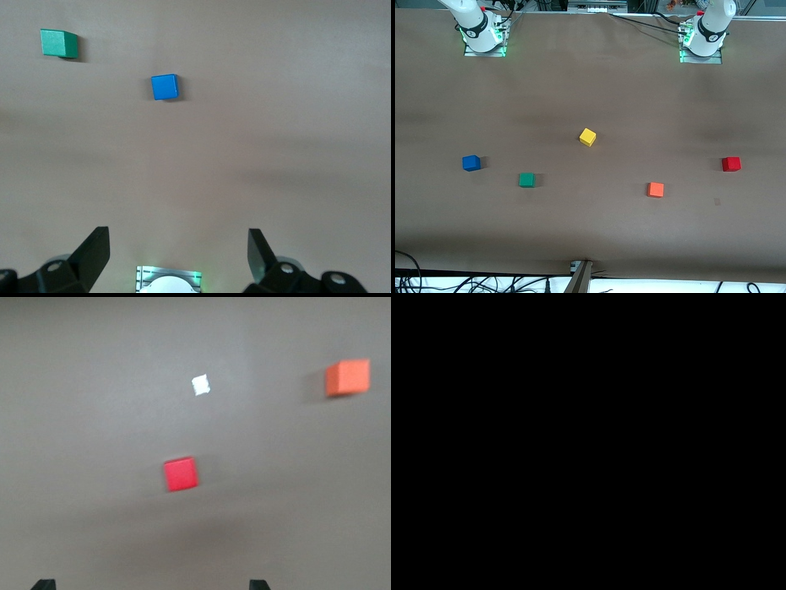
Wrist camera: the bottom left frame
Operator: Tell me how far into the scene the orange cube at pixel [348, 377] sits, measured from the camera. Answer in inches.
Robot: 21.0in
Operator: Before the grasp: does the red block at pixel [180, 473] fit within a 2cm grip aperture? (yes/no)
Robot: No
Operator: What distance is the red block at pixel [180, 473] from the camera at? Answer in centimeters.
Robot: 54.5cm
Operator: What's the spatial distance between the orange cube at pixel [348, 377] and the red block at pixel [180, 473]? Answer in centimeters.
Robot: 31.8cm
